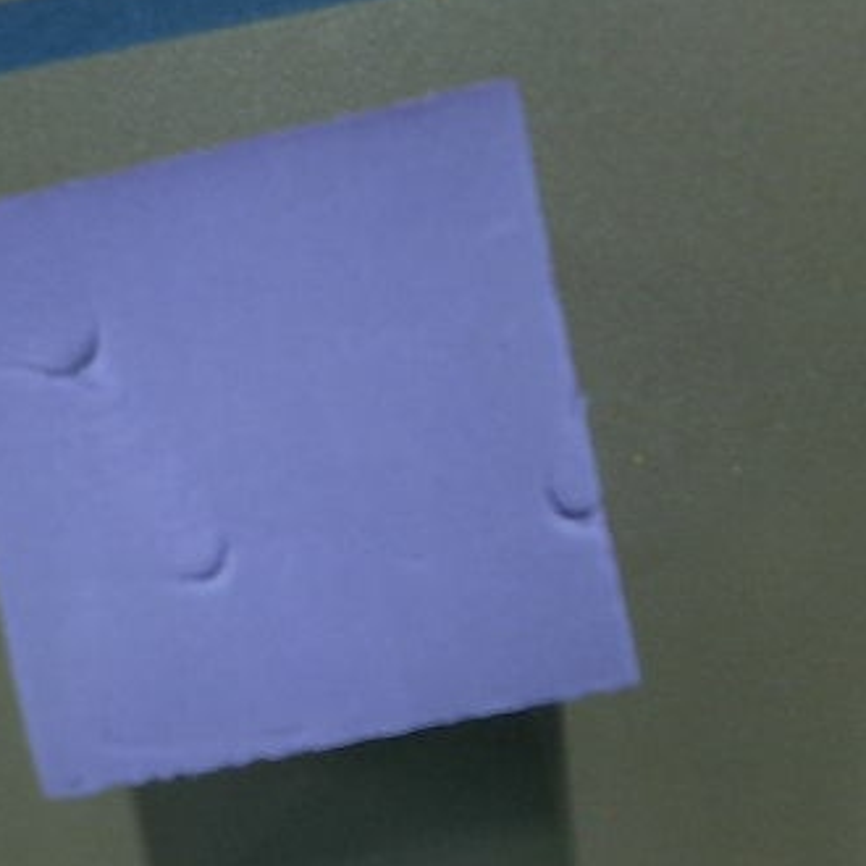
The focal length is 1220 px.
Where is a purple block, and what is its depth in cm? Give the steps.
Pixel: (271, 405)
Edge pixels: (214, 150), (341, 743)
Span in the image = sqrt((341 - 214)^2 + (743 - 150)^2) = 606 px
Real span: about 5.9 cm
Distance from the camera = focal length * real span / span in the image = 1220 * 5.9 / 606 = 11.9 cm
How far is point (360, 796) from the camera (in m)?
0.182
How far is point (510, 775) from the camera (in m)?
0.180
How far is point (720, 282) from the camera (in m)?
0.172
